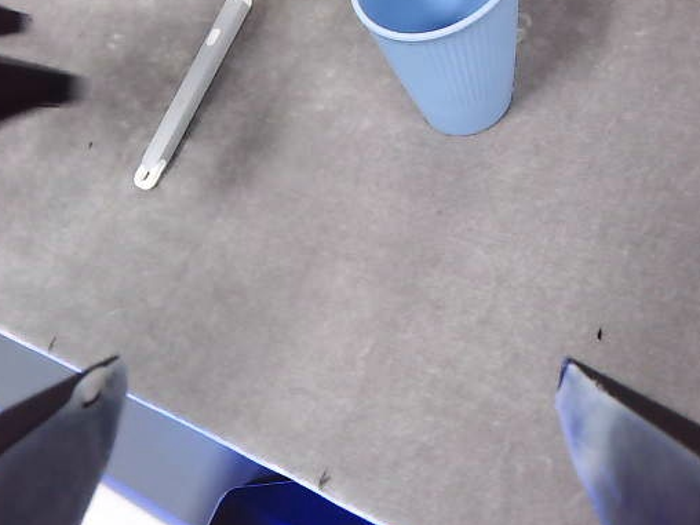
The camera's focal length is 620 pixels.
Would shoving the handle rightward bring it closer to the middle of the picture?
yes
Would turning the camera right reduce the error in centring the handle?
no
